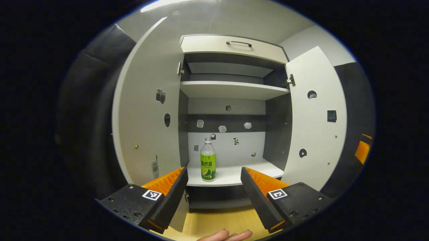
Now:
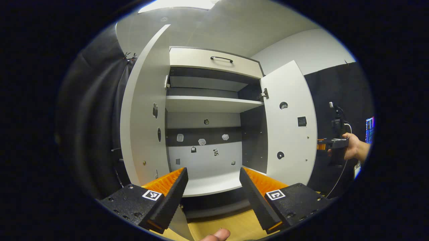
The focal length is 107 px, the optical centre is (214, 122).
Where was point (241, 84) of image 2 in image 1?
[266, 70]
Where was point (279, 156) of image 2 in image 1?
[301, 154]
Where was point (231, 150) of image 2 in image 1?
[252, 140]
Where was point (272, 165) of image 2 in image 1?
[292, 163]
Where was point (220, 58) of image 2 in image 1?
[237, 42]
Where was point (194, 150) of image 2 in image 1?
[214, 137]
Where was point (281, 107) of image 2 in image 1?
[309, 96]
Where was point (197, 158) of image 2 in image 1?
[216, 145]
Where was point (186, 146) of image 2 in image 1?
[205, 133]
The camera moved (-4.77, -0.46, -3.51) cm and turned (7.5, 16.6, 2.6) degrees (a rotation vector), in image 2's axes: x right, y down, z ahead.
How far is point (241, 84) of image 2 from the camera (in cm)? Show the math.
Match in image 1: (266, 70)
Lens distortion: too large to triangulate
Estimated depth ≈ 61.8 cm
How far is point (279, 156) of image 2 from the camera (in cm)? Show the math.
Match in image 1: (301, 154)
Lens distortion: too large to triangulate
Estimated depth ≈ 39.0 cm
